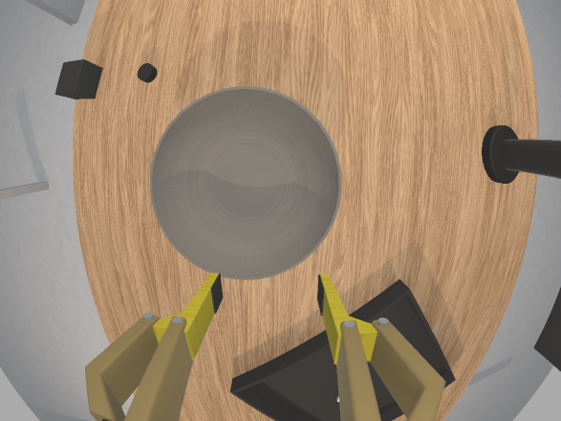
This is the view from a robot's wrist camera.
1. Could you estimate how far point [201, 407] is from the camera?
35.7 cm
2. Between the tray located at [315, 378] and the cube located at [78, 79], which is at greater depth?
the tray
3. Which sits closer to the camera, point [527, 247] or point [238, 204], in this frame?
point [238, 204]
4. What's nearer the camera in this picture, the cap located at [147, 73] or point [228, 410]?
the cap located at [147, 73]
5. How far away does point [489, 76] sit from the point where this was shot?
24.5 cm
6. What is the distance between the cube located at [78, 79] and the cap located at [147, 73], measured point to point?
9.7 cm
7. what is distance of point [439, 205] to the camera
28.4 cm
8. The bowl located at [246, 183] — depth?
27.3 cm
